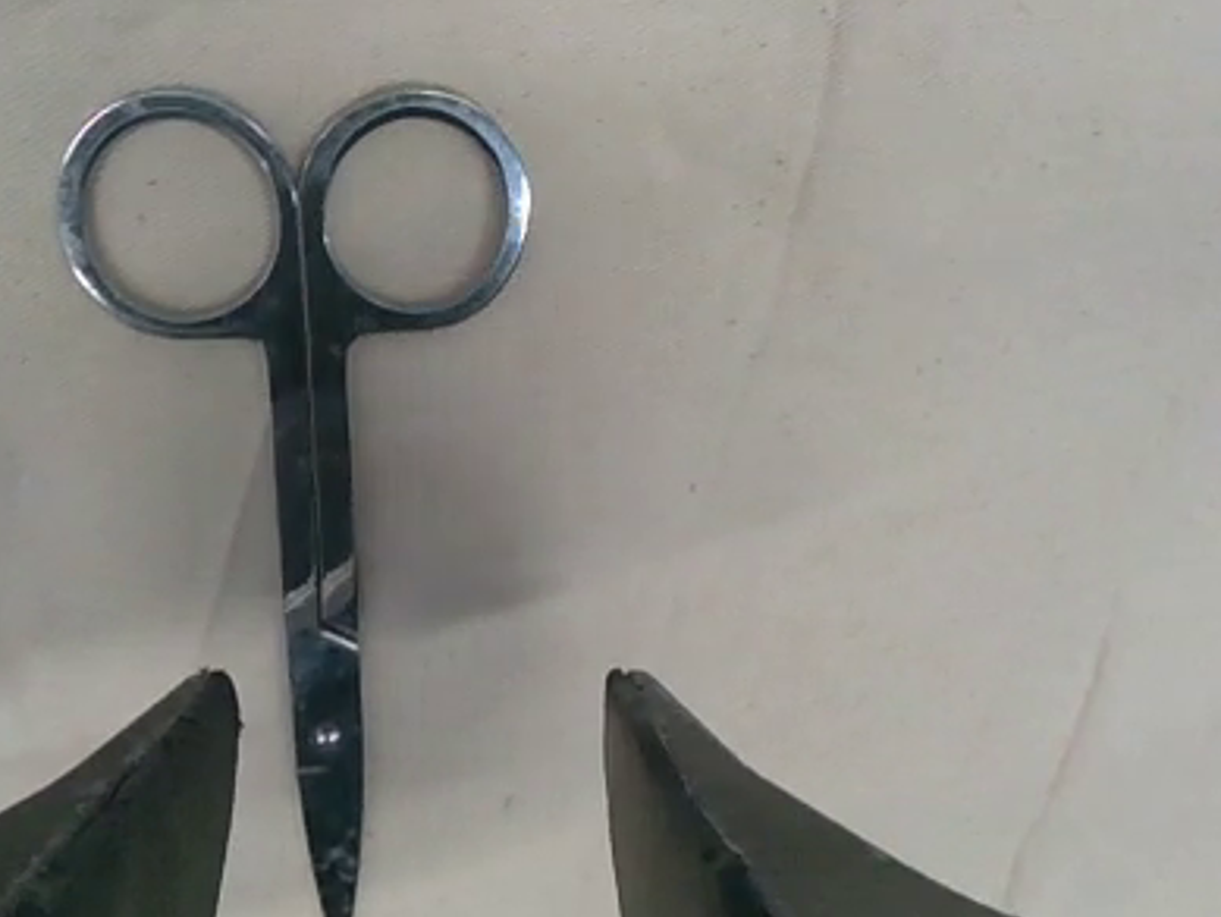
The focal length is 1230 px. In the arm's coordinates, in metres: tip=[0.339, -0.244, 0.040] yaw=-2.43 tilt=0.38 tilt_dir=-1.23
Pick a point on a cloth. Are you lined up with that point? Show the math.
Cloth: at (962, 384)
Going straight down, the gripper lands at: (406, 592)
Offset right in the image ≈ 0.076 m
Offset up in the image ≈ 0.027 m
Image right, in the arm's axes = (cos(yaw), sin(yaw)) = (cos(-2.43), sin(-2.43)) = (-0.757, -0.653)
Image up, in the arm's axes = (-sin(yaw), cos(yaw)) = (0.653, -0.757)
Move = offset right × image right + offset up × image up = 0.076 × (-0.757, -0.653) + 0.027 × (0.653, -0.757) = (-0.040, -0.070) m
New position = tip + move = (0.339, -0.244) + (-0.040, -0.070) = (0.299, -0.314) m
Length of the move = √((-0.040)² + (-0.070)²) = 0.081 m
Lined up (within 0.02 m)? 0.081 ≥ 0.02, so no
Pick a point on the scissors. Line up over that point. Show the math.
Scissors: at (306, 306)
Going straight down, the gripper lands at: (406, 592)
Offset right in the image ≈ -0.012 m
Offset up in the image ≈ 0.042 m
Image right, in the arm's axes = (cos(yaw), sin(yaw)) = (cos(-2.43), sin(-2.43)) = (-0.757, -0.653)
Image up, in the arm's axes = (-sin(yaw), cos(yaw)) = (0.653, -0.757)
Move = offset right × image right + offset up × image up = -0.012 × (-0.757, -0.653) + 0.042 × (0.653, -0.757) = (0.037, -0.024) m
New position = tip + move = (0.339, -0.244) + (0.037, -0.024) = (0.376, -0.268) m
Length of the move = √(0.037² + (-0.024)²) = 0.044 m
Lined up already (within 0.02 m)? 0.044 ≥ 0.02, so no
